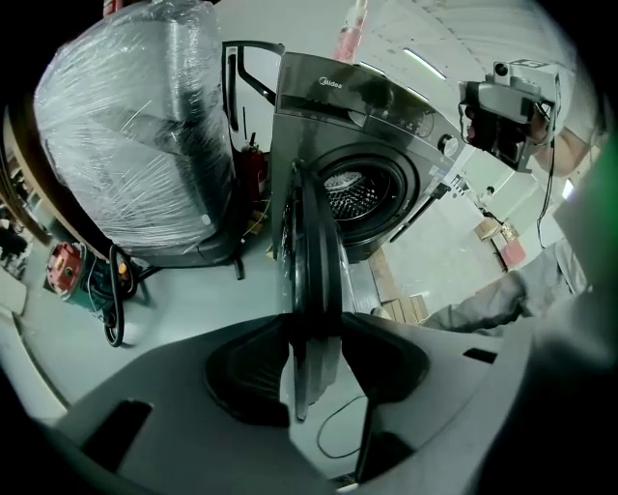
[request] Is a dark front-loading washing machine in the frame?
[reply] Yes.
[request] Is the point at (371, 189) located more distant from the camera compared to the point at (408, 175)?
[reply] Yes.
